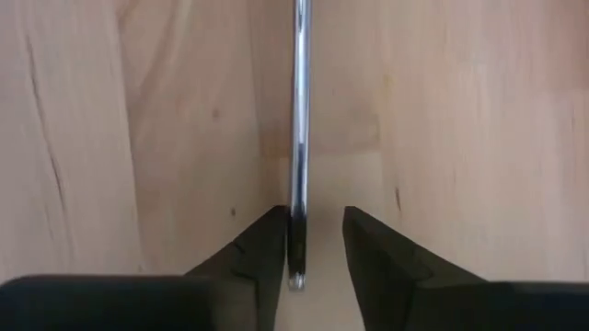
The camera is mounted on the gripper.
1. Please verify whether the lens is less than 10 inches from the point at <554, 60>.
yep
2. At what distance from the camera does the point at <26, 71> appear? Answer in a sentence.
The point at <26, 71> sits about 4.1 inches away.
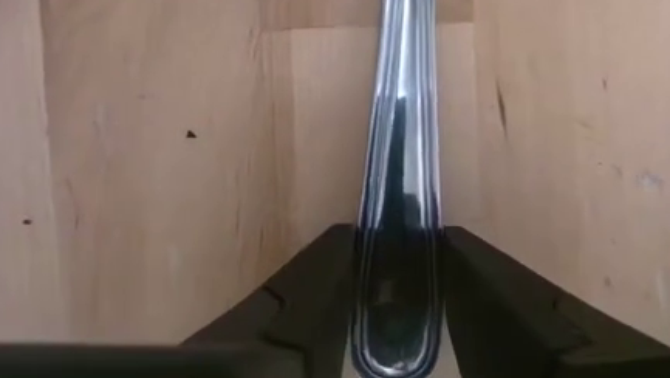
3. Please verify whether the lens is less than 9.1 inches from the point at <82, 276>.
yep
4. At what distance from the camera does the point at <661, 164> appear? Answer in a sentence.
The point at <661, 164> sits about 3.8 inches away.
